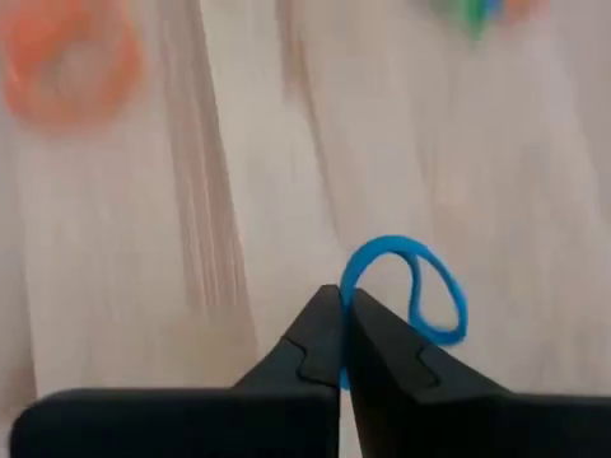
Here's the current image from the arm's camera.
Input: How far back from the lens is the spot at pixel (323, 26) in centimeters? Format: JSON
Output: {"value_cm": 21.3}
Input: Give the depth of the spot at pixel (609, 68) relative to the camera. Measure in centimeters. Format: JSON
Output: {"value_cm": 22.7}
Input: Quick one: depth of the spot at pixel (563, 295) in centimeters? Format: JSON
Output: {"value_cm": 20.2}
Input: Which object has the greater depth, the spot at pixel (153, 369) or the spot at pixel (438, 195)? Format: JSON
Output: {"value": "spot at pixel (438, 195)"}
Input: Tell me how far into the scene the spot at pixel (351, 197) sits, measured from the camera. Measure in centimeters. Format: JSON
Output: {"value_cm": 19.9}
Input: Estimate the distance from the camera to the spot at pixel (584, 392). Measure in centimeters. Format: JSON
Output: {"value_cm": 19.4}
